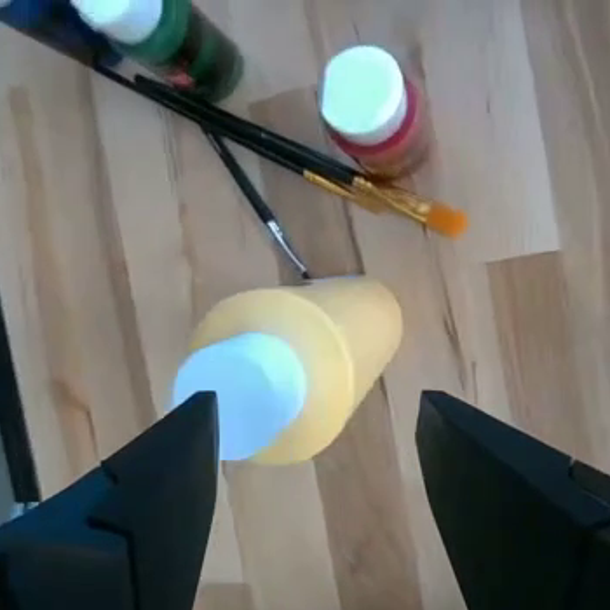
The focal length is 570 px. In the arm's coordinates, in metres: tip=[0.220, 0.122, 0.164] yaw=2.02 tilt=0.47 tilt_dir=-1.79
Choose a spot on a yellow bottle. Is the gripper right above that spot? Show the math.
Yellow bottle: at (288, 370)
Where the gripper would land: (432, 327)
Error right in the image: about -0.017 m
Error up in the image: about 0.004 m
Image right, in the arm's axes = (cos(yaw), sin(yaw)) = (cos(2.02), sin(2.02)) = (-0.434, 0.901)
Image up, in the arm's axes = (-sin(yaw), cos(yaw)) = (-0.901, -0.434)
Move = error right * image right + error up * image up = -0.017 * (-0.434, 0.901) + 0.004 * (-0.901, -0.434) = (0.004, -0.017) m
Goal = tip + move = (0.220, 0.122) + (0.004, -0.017) = (0.224, 0.105) m
Distance to move = sqrt(0.004^2 + (-0.017)^2) = 0.017 m
Lined up (within 0.02 m)? 0.017 < 0.02, so yes
